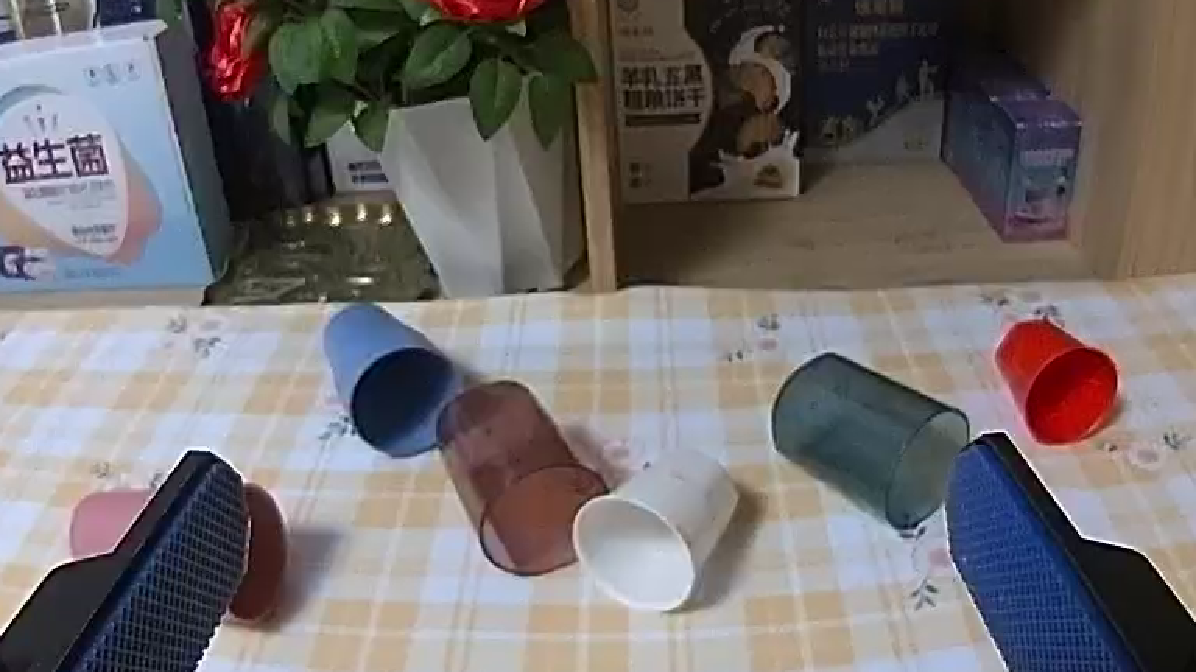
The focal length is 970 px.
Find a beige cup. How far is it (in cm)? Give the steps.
Location: (643, 542)
Endpoints: (611, 596), (691, 449)
Span in the image = sqrt((691 - 611)^2 + (596 - 449)^2) = 167 px
Real span: about 8.3 cm
Depth = focal length * real span / span in the image = 970 * 8.3 / 167 = 48.2 cm
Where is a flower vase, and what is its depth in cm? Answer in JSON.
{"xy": [495, 220], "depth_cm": 71.1}
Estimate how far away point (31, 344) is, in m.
0.690
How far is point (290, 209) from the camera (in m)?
0.949
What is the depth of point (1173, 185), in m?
0.655
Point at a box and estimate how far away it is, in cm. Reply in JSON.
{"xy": [80, 156], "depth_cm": 77.1}
